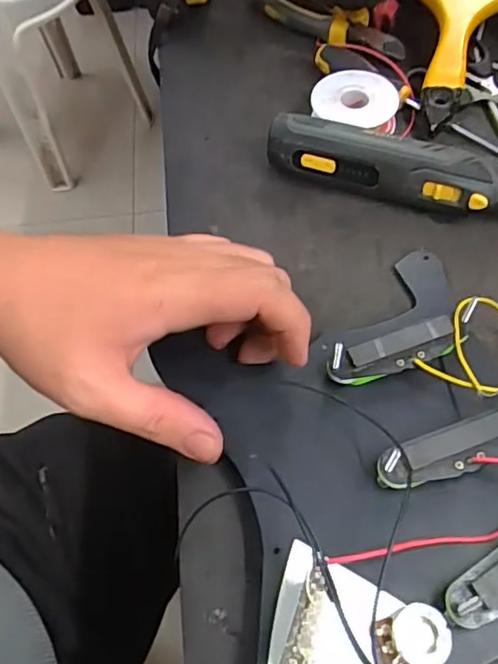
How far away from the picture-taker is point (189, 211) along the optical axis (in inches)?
15.62

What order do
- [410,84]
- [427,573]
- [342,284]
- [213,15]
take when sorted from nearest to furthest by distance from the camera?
[427,573] < [342,284] < [410,84] < [213,15]

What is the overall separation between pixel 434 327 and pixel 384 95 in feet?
0.65

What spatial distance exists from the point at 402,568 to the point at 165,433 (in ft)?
0.40

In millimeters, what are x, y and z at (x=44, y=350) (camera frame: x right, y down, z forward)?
(-92, 8, 274)

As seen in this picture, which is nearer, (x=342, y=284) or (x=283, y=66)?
(x=342, y=284)

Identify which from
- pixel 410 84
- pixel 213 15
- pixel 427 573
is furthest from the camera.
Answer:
pixel 213 15

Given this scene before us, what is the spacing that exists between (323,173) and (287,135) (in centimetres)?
3.3

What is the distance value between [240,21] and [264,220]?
0.807 ft

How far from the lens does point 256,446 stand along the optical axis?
0.29m

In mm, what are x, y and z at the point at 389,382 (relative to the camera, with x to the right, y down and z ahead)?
(75, 27, 311)

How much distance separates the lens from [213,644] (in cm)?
27.0

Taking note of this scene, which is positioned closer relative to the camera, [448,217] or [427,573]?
[427,573]

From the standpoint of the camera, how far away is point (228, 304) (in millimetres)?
266

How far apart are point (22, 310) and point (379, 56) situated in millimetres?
324

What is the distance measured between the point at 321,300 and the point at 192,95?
0.23m

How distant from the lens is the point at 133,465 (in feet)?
1.74

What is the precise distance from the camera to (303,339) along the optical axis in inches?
11.05

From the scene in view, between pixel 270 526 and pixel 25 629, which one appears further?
pixel 25 629

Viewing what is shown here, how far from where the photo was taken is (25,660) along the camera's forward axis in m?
0.36

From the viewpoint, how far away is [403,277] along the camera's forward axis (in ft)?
1.15

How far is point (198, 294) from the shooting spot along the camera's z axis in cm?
26.5

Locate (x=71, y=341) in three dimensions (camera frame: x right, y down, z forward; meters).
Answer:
(-0.080, 0.004, 0.273)
